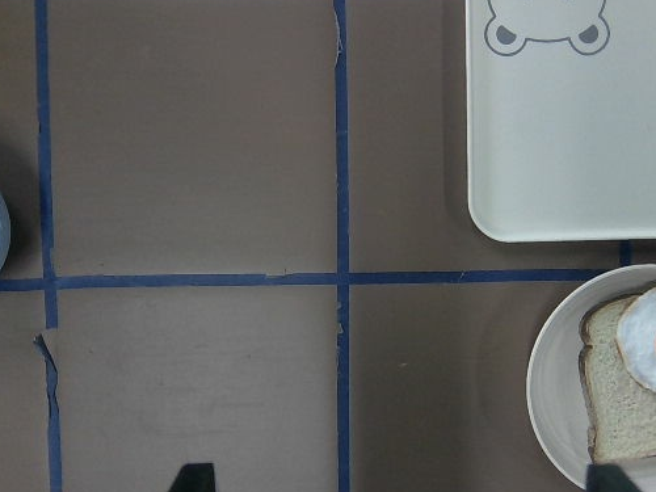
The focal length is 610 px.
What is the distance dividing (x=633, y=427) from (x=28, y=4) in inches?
23.55

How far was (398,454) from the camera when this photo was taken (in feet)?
1.669

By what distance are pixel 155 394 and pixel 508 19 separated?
0.424m

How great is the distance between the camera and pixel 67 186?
0.501 metres

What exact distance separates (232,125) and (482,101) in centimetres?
20.6

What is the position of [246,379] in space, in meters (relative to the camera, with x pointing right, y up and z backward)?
(-0.068, -0.111, -0.506)

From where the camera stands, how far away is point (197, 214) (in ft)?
1.650

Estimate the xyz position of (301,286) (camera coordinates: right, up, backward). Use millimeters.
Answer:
(-22, -34, -505)

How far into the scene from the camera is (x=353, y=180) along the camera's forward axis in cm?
50.4

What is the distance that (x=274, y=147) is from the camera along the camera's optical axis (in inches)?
19.78

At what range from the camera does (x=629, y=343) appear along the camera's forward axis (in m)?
0.484

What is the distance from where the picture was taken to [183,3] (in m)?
0.499

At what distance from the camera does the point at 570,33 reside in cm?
50.1

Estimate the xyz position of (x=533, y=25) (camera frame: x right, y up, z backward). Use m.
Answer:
(0.169, 0.182, -0.500)

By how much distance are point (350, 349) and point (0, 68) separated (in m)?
0.362

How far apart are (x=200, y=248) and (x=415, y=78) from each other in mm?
226

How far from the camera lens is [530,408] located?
48.3cm

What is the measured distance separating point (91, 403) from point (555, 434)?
0.385 metres
